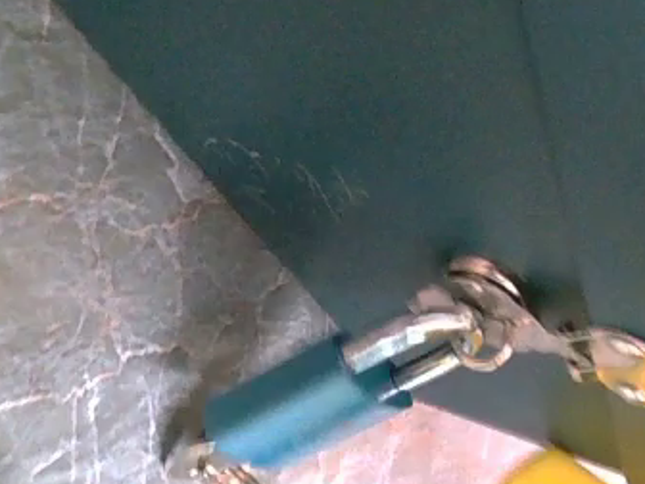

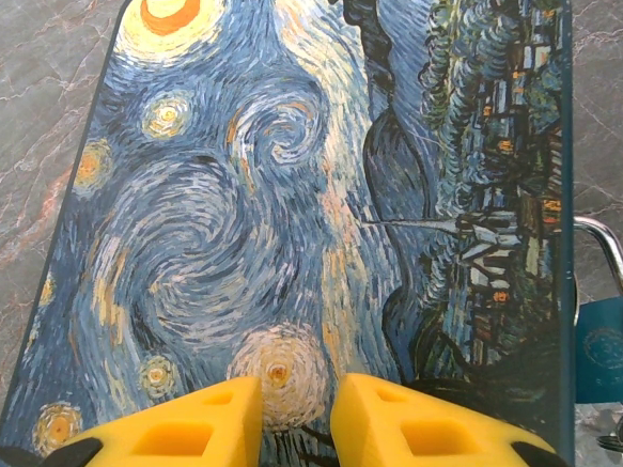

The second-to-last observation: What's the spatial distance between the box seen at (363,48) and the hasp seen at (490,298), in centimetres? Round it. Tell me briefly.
About 4 centimetres, straight-line.
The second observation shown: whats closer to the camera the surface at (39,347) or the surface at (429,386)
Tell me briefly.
Going with the surface at (429,386).
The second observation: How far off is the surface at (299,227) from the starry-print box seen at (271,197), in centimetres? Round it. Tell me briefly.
About 1 centimetre apart.
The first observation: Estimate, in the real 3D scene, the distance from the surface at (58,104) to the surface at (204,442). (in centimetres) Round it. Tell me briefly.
Approximately 6 centimetres.
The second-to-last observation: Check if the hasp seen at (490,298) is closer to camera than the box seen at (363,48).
No
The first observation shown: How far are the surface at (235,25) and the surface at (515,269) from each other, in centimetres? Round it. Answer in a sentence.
It comes to 4 centimetres.
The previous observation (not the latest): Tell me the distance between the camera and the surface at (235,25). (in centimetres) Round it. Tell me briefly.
8 centimetres or so.
